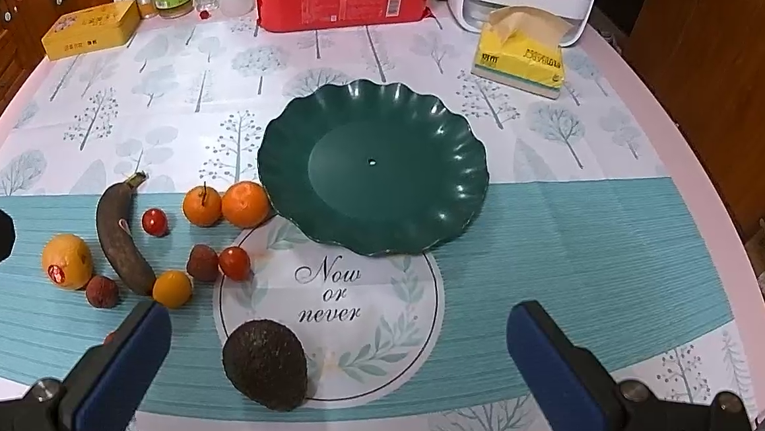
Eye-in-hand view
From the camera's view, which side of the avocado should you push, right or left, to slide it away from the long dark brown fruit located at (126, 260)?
Left.
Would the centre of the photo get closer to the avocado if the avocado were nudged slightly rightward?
Yes.
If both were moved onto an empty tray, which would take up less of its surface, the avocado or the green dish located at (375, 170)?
The avocado.
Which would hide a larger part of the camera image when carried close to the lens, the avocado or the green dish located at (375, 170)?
The green dish.
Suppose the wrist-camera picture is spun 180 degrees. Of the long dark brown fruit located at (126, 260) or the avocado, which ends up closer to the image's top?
The avocado.
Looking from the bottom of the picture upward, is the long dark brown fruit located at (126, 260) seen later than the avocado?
Yes.
